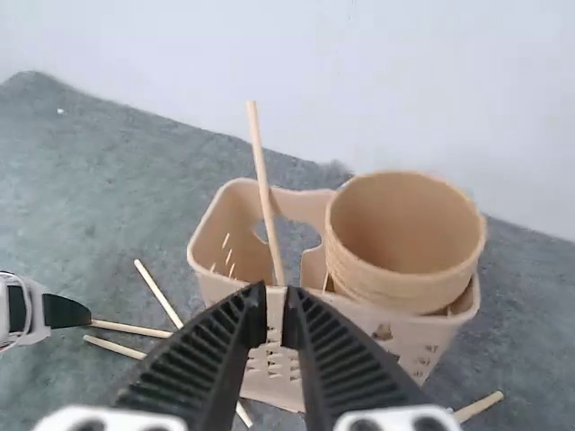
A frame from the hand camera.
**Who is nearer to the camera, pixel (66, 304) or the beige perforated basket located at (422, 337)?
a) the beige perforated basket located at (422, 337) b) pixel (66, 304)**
a) the beige perforated basket located at (422, 337)

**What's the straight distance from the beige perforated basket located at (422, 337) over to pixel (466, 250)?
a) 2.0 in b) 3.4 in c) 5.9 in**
a) 2.0 in

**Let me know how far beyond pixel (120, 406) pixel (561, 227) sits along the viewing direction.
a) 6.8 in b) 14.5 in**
b) 14.5 in

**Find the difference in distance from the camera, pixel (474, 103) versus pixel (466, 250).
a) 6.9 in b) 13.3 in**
a) 6.9 in

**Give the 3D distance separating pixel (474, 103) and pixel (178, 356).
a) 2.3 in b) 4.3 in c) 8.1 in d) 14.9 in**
d) 14.9 in

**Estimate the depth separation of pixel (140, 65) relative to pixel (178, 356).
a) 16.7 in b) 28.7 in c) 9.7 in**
a) 16.7 in

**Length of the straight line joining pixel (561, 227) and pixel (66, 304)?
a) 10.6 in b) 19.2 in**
b) 19.2 in

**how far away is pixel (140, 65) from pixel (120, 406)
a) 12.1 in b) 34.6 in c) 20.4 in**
c) 20.4 in

